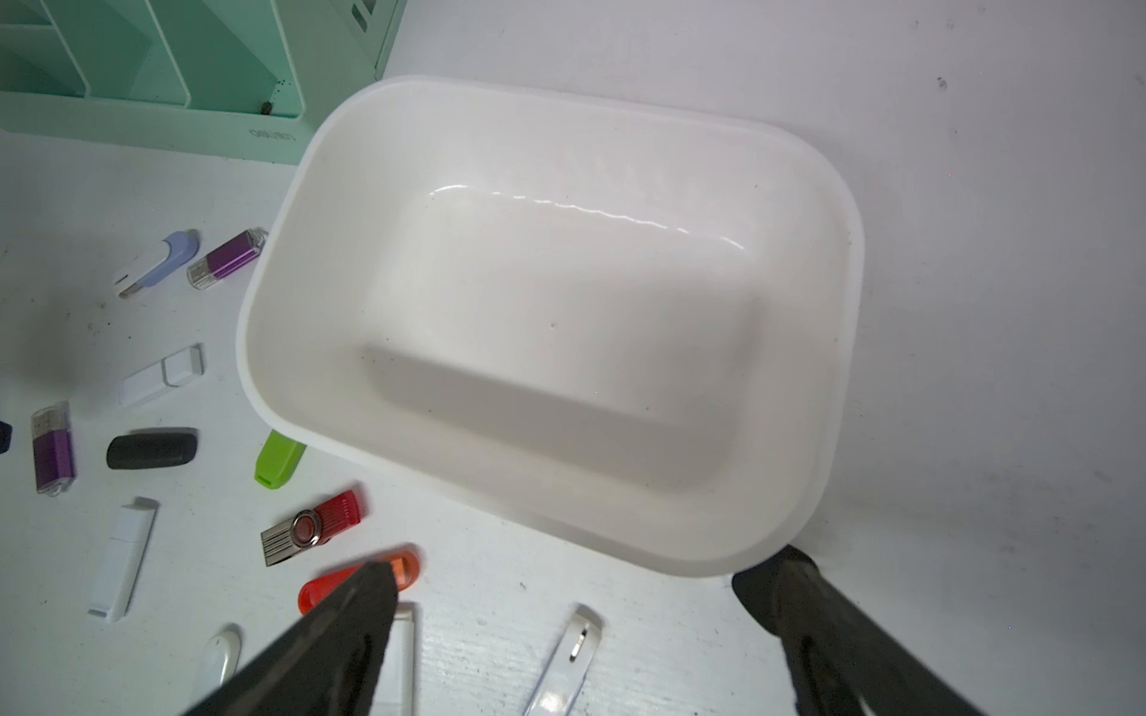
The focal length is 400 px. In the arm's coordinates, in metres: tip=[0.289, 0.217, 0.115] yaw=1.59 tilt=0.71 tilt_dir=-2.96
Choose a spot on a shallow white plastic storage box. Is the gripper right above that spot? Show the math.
Shallow white plastic storage box: pixel (297, 297)
Where the gripper would land: (604, 520)
Offset right in the picture ≈ -0.148 m
Offset up in the picture ≈ 0.098 m
Picture right, in the arm's axes = (cos(yaw), sin(yaw)) = (cos(1.59), sin(1.59)) = (-0.019, 1.000)
Picture up, in the arm's axes = (-sin(yaw), cos(yaw)) = (-1.000, -0.019)
Move = offset right · picture right + offset up · picture up = -0.148 · (-0.019, 1.000) + 0.098 · (-1.000, -0.019) = (-0.095, -0.150) m
New position = tip + move = (0.289, 0.217) + (-0.095, -0.150) = (0.194, 0.067) m
Distance to move = √((-0.095)² + (-0.150)²) = 0.178 m
Lined up (within 0.02 m)? 0.178 ≥ 0.02, so no
